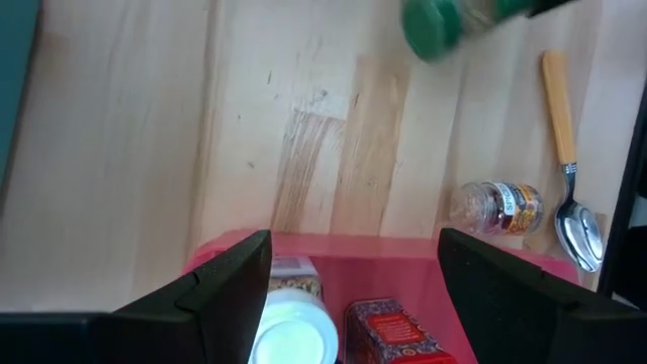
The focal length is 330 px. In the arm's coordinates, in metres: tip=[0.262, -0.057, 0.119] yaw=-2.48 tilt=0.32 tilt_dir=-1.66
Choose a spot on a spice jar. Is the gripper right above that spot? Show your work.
Spice jar: pixel (497, 208)
Where the gripper would land: (299, 190)
Offset right in the image ≈ 0.137 m
Offset up in the image ≈ -0.011 m
Image right, in the arm's axes = (cos(yaw), sin(yaw)) = (cos(-2.48), sin(-2.48)) = (-0.789, -0.614)
Image up, in the arm's axes = (-sin(yaw), cos(yaw)) = (0.614, -0.789)
Move = offset right × image right + offset up × image up = 0.137 × (-0.789, -0.614) + (-0.011) × (0.614, -0.789) = (-0.115, -0.075) m
Goal = tip + move = (0.262, -0.057) + (-0.115, -0.075) = (0.147, -0.132) m
Distance to move = √((-0.115)² + (-0.075)²) = 0.137 m
Lined up (within 0.02 m)? 0.137 ≥ 0.02, so no
